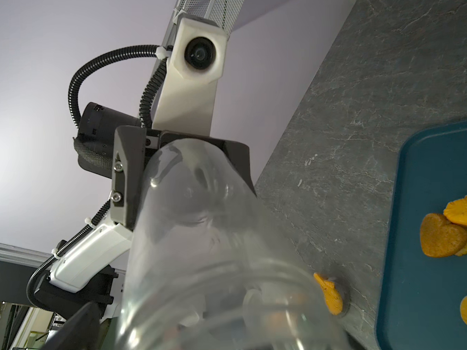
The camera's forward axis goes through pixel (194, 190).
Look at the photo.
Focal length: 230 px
What is the position of the heart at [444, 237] relative to the gripper's fingertip point, as x, y, z in metres with camera axes x forward, y left, z up? -> (0.180, -0.288, -0.008)
